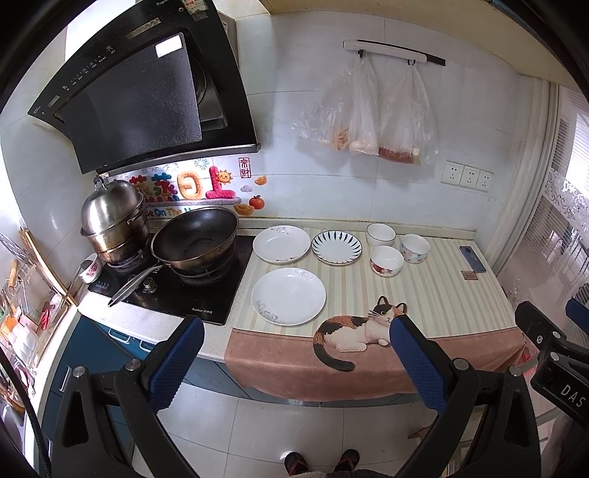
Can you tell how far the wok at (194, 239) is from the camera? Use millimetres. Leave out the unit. 771
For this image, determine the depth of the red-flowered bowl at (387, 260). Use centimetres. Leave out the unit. 71.6
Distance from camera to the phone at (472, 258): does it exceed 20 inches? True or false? true
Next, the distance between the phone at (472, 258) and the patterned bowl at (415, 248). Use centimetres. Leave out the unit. 30.9
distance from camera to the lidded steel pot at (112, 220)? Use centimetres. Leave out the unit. 60.1
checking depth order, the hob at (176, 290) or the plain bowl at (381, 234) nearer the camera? hob
